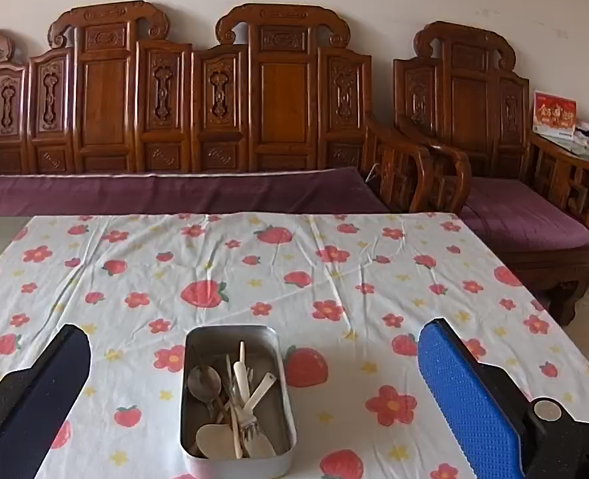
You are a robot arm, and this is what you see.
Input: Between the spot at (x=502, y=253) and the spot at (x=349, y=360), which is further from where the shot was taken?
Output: The spot at (x=502, y=253)
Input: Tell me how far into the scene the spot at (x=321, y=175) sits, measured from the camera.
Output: Approximately 1.51 m
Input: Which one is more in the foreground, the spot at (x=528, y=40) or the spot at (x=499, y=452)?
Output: The spot at (x=499, y=452)
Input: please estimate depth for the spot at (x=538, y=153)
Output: Approximately 1.57 m
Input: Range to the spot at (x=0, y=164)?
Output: Approximately 1.39 m
